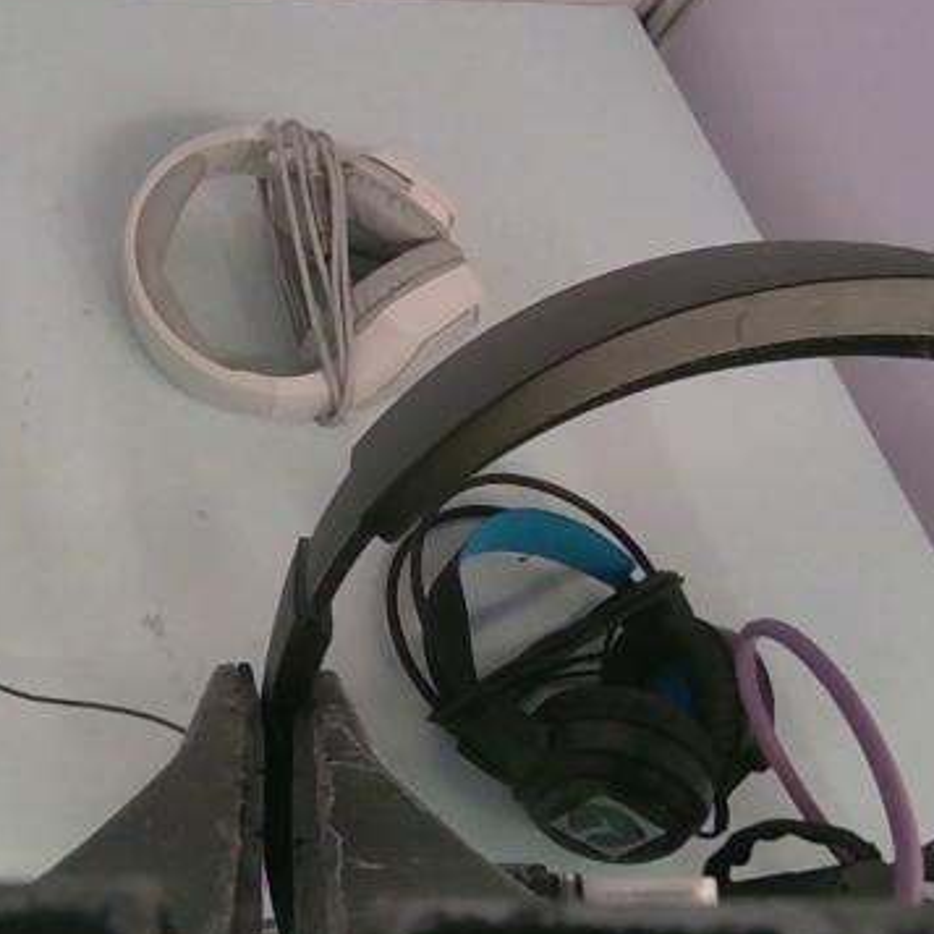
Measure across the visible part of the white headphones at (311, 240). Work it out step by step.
True span ≈ 15.7 cm
Edges: (255, 411), (342, 148)
Span in the image = √((342 - 255)² + (411 - 148)²) = 277 px
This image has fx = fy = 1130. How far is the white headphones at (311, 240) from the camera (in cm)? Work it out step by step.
Depth = focal length × true span / span in the image = 1130 × 15.7 / 277 = 64.0 cm
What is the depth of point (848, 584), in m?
0.785
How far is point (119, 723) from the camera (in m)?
0.549
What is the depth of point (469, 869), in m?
0.084
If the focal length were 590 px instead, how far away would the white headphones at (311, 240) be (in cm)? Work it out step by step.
Depth = focal length × true span / span in the image = 590 × 15.7 / 277 = 33.4 cm
